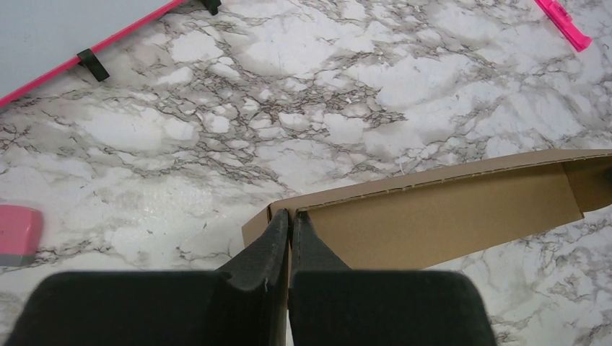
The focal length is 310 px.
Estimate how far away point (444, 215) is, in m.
0.22
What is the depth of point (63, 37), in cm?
29.3
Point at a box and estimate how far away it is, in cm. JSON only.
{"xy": [408, 221], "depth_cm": 20.8}
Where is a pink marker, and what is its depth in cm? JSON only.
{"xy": [579, 45], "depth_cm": 57.1}
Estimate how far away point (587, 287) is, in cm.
49.7
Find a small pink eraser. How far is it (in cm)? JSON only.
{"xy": [19, 218], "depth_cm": 28.0}
